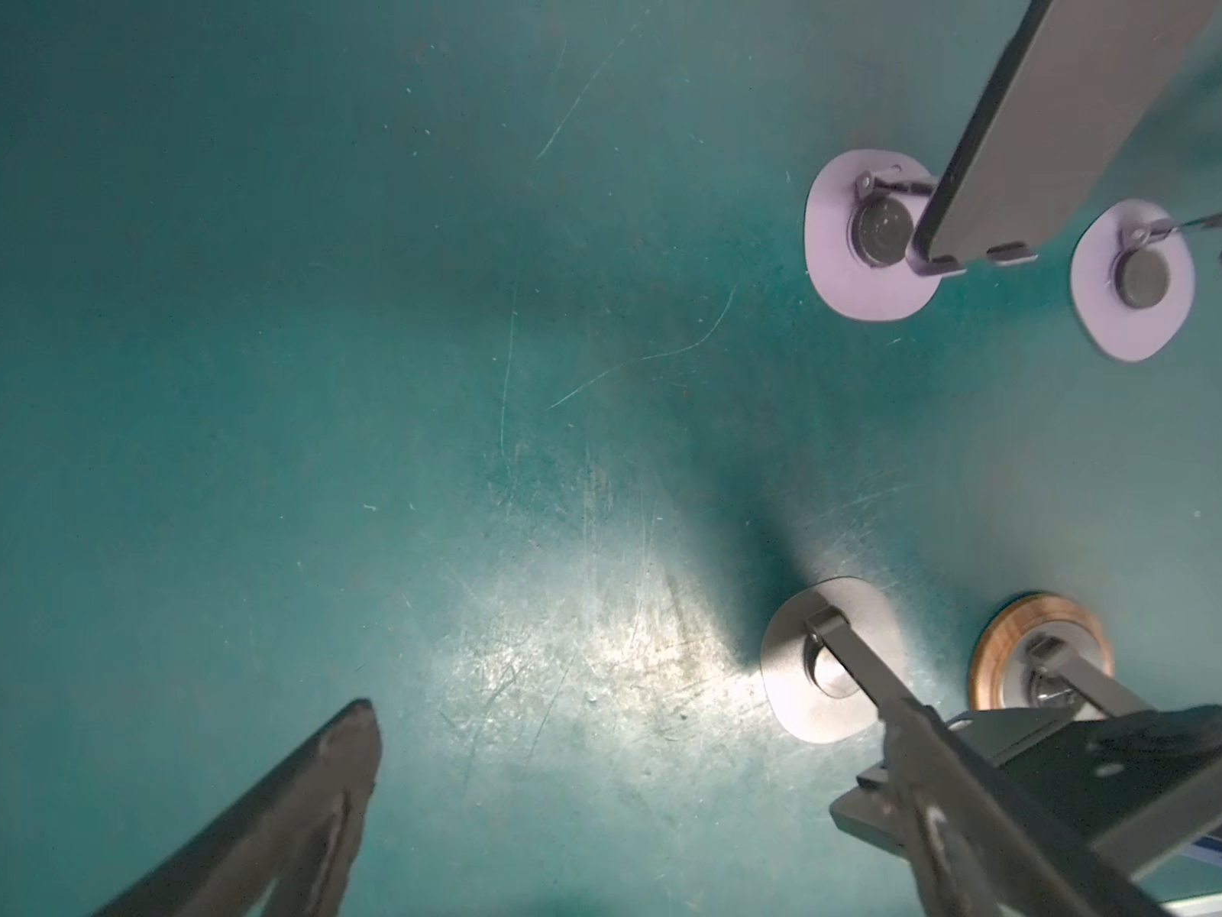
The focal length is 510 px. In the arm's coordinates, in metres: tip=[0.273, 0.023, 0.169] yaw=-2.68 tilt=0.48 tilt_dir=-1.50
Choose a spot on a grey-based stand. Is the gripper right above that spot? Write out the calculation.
Grey-based stand: pixel (830, 659)
Going straight down, the gripper lands at: (568, 548)
Gap right in the image ~ 0.135 m
Gap up in the image ~ -0.058 m
Image right, in the arm's axes = (cos(yaw), sin(yaw)) = (cos(-2.68), sin(-2.68)) = (-0.895, -0.445)
Image up, in the arm's axes = (-sin(yaw), cos(yaw)) = (0.445, -0.895)
Move = gap right * image right + gap up * image up = 0.135 * (-0.895, -0.445) + (-0.058) * (0.445, -0.895) = (-0.147, -0.008) m
New position = tip + move = (0.273, 0.023) + (-0.147, -0.008) = (0.126, 0.015) m
Length of the move = sqrt((-0.147)**2 + (-0.008)**2) = 0.147 m
Lined up (within 0.02 m)? 0.147 >= 0.02, so no
